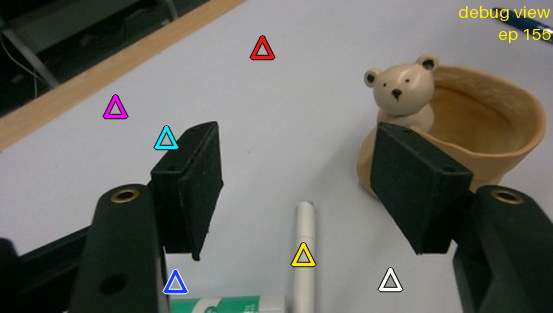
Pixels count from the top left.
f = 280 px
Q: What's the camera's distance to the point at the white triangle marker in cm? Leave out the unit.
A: 17.3
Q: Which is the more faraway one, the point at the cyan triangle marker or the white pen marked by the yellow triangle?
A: point at the cyan triangle marker
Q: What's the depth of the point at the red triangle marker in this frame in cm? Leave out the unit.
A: 35.3
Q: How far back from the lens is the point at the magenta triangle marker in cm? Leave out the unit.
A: 31.4
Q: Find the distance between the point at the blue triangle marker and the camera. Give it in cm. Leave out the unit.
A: 18.9
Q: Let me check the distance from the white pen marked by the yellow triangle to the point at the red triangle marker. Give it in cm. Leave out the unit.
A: 26.4
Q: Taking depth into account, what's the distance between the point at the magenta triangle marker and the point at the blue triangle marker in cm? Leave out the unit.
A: 21.8
